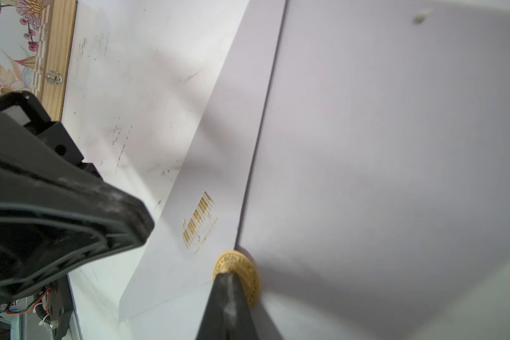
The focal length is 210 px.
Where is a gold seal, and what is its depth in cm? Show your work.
Pixel: (246, 266)
Endpoints: (217, 258), (260, 287)
Span in the image = sqrt((260 - 217)^2 + (287 - 258)^2) = 52 px
Physical span ≈ 2.4 cm
Depth = focal length * physical span / span in the image = 210 * 2.4 / 52 = 9.7 cm
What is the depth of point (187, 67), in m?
0.13
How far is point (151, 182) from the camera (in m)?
0.15
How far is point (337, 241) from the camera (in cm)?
7.2
